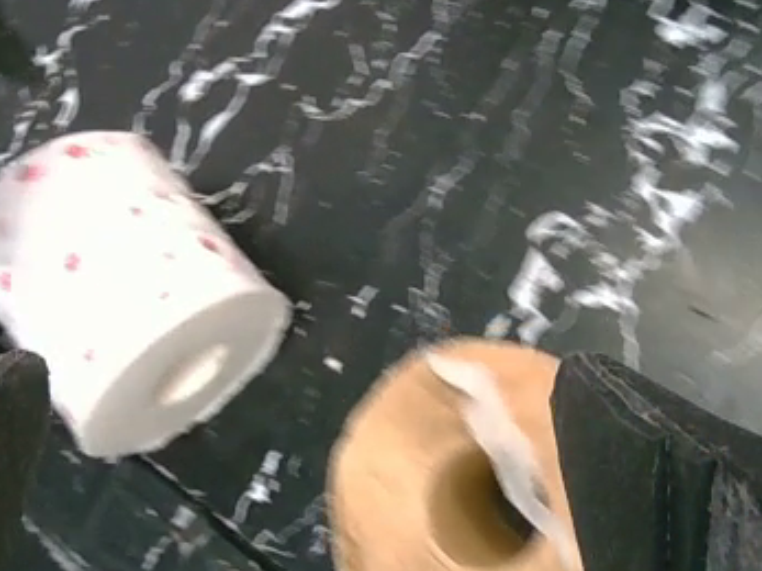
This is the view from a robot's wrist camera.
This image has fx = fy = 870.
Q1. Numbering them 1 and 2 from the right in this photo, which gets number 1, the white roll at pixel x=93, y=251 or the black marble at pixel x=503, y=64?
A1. the black marble

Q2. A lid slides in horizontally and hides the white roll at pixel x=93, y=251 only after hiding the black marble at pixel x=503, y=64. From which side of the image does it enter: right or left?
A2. right

